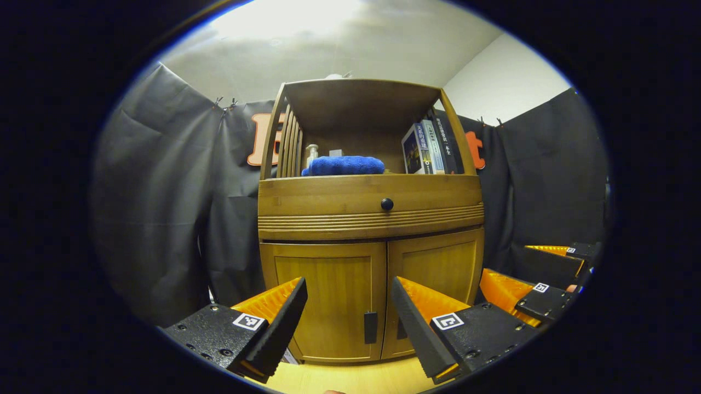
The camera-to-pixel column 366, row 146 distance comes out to 30.0 inches.
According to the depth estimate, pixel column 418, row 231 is 13.3 inches from the camera.
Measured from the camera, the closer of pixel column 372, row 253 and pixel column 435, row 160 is pixel column 372, row 253.
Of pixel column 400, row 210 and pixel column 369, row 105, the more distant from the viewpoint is pixel column 369, row 105.
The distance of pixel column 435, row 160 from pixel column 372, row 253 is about 15.0 inches.
